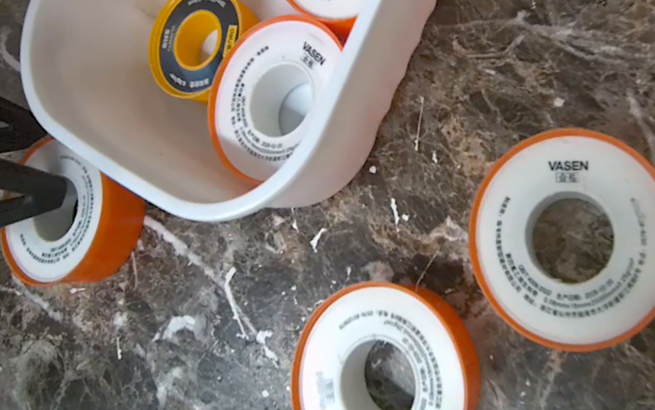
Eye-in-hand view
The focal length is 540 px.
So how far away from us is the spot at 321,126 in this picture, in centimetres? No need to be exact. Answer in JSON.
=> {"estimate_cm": 18}
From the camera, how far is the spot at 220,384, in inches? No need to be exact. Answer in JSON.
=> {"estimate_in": 11}
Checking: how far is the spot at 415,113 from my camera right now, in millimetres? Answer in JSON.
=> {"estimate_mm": 235}
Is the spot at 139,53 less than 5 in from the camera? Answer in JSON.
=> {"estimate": false}
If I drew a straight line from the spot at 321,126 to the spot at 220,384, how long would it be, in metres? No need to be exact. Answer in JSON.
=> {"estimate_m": 0.14}
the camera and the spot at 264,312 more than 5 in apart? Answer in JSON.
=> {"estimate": true}
